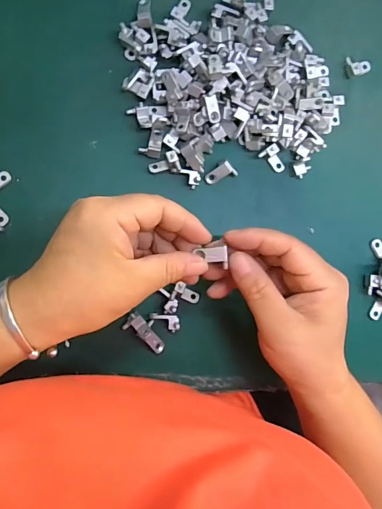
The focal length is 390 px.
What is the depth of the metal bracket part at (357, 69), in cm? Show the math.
Edge pixels: (344, 67), (371, 67)
Physical size ≈ 2.4 cm
Size in the image = 371 − 344 = 27 px
Distance from the camera = focal length × physical size ÷ size in the image = 390 × 2.4 ÷ 27 = 34.7 cm
